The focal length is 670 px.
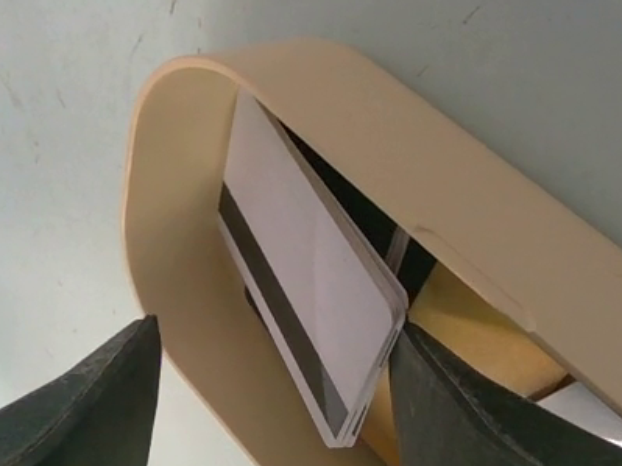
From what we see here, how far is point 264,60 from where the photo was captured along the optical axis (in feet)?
0.467

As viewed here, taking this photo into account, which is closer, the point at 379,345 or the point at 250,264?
the point at 379,345

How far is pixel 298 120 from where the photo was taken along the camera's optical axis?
127mm

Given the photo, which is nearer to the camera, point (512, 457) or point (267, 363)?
point (512, 457)

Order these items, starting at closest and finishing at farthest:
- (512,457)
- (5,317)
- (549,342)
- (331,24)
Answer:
1. (512,457)
2. (549,342)
3. (331,24)
4. (5,317)

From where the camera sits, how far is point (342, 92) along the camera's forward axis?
0.139m

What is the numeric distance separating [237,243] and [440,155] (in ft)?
0.274

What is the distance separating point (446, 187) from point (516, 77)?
1.32 inches

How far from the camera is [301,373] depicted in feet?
0.566

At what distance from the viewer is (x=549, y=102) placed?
139 mm

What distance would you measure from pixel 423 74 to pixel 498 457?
101 mm

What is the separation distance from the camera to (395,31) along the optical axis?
0.523 ft

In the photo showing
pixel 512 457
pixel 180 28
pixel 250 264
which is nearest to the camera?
pixel 512 457

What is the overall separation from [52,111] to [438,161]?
224 millimetres

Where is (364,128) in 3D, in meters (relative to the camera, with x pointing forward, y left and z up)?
(0.132, -0.010, 0.020)

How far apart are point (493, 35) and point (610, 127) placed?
30 millimetres

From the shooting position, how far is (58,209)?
33.2 centimetres

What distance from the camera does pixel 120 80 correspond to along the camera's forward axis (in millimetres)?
250

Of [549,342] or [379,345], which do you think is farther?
[379,345]

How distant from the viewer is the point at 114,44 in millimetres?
246

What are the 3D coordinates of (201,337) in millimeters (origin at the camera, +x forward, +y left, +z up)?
(205, 34, -32)

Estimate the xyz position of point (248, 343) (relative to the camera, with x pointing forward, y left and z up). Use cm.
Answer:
(20.8, 2.0, -3.5)

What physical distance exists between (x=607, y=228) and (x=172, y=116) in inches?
4.17
